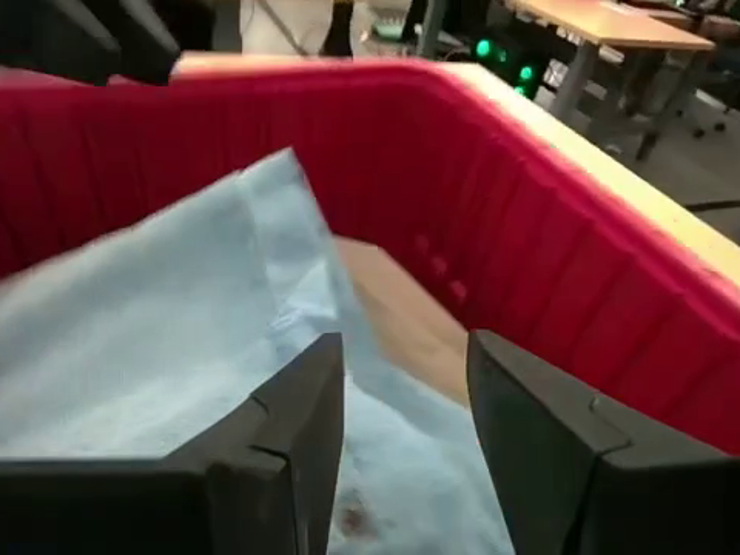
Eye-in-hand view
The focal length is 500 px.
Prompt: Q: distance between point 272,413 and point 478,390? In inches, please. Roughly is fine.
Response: It comes to 2 inches.

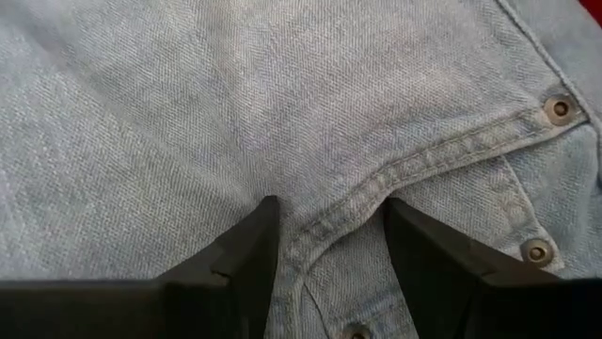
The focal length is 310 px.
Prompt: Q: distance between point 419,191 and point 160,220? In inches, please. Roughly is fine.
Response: It comes to 4 inches.

